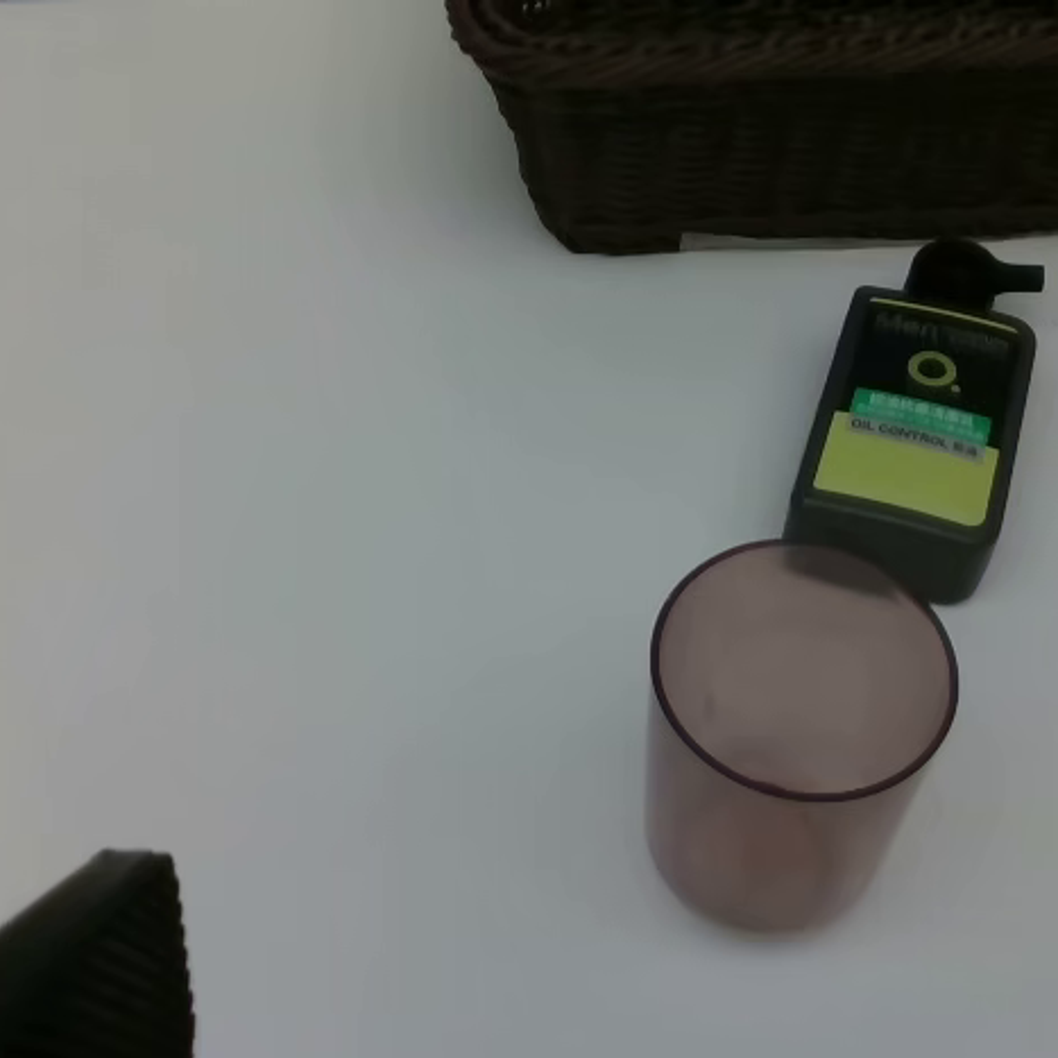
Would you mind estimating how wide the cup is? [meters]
0.064

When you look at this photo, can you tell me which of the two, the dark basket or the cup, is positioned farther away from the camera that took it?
dark basket

